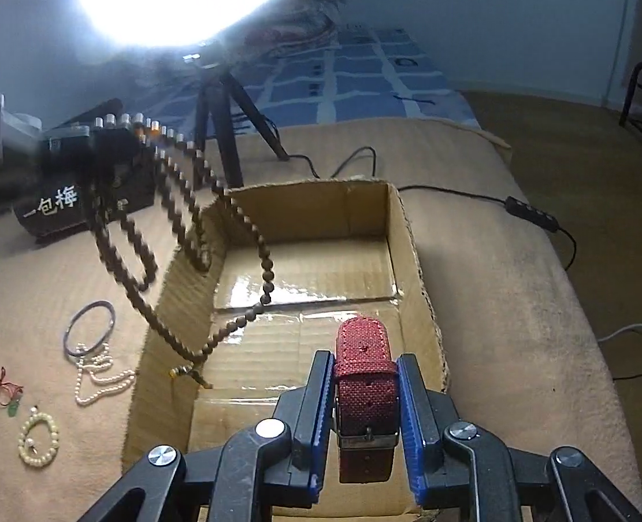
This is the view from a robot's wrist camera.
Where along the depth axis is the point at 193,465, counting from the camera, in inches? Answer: around 2.8 inches
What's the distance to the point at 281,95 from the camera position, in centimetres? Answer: around 71.8 centimetres
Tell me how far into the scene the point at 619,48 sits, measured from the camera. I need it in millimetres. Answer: around 1087 millimetres
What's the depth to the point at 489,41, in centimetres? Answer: around 128.3 centimetres
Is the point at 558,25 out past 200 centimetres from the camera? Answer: no
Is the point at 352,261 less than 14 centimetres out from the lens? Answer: no
